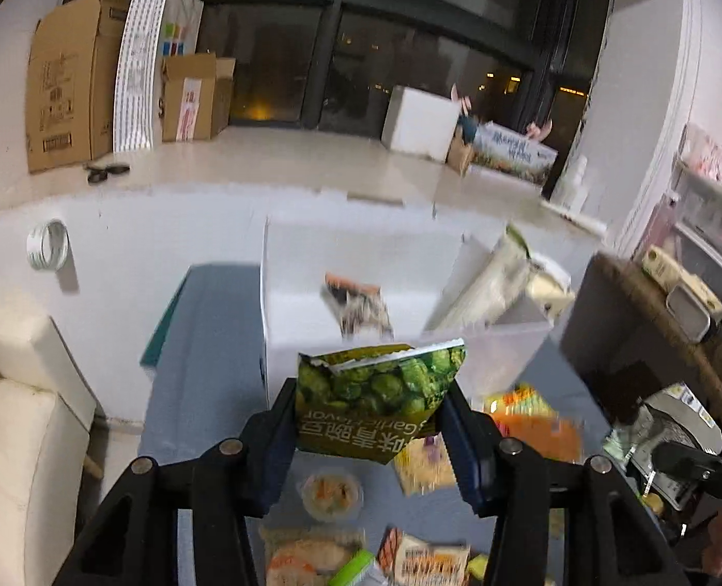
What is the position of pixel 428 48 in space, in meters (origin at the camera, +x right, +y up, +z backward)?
(0.198, 0.752, -0.743)

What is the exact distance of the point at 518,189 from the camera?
2.597 feet

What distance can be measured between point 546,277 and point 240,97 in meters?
0.902

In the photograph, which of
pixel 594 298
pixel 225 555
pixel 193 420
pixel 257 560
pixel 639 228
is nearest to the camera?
pixel 225 555

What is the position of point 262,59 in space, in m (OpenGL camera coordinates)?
(-0.287, 0.668, -0.696)

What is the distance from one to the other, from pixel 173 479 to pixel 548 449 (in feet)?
1.113

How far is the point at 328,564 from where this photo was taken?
0.166 meters

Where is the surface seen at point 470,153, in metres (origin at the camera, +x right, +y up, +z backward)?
(0.265, 0.347, -0.697)

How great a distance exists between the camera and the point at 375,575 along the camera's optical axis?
0.513 ft

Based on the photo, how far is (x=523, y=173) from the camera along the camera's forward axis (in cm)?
78.3

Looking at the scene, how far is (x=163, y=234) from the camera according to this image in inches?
16.19

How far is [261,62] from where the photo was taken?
70.1cm

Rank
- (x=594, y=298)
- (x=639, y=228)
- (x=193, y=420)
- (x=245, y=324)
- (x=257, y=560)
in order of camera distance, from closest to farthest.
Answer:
1. (x=257, y=560)
2. (x=193, y=420)
3. (x=245, y=324)
4. (x=639, y=228)
5. (x=594, y=298)

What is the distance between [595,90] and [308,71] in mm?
836

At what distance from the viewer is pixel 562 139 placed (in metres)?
0.788

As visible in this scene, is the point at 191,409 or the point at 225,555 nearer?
the point at 225,555

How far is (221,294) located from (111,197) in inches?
9.51

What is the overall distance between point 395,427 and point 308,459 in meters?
0.193

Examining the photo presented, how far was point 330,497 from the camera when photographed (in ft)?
0.674

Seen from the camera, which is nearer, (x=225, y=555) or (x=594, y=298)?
(x=225, y=555)

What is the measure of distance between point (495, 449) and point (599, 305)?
943 millimetres

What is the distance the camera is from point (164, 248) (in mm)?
424

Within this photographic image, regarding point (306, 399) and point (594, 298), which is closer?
point (306, 399)
